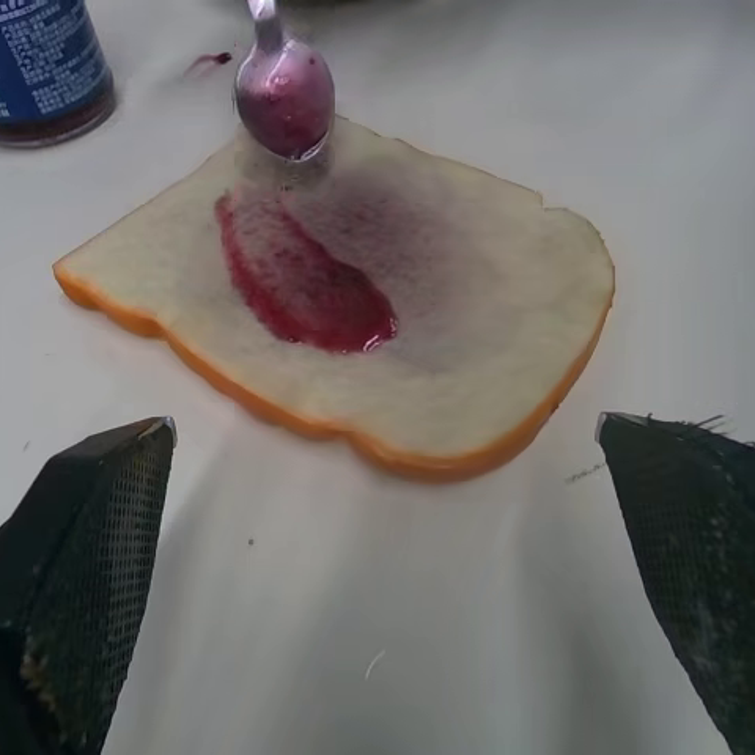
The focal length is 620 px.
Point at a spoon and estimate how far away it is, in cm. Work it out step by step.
Pixel: (283, 87)
Opposite edges: (235, 81), (332, 81)
Span in the image = 332 - 235 = 97 px
True span ≈ 2.8 cm
Depth = focal length · true span / span in the image = 620 · 2.8 / 97 = 17.9 cm
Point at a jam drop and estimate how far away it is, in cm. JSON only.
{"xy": [315, 299], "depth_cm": 15.9}
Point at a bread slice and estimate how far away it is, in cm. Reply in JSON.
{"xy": [463, 313], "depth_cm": 15.3}
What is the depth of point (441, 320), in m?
0.153
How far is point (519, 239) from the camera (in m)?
0.168
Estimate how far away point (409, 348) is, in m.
0.148
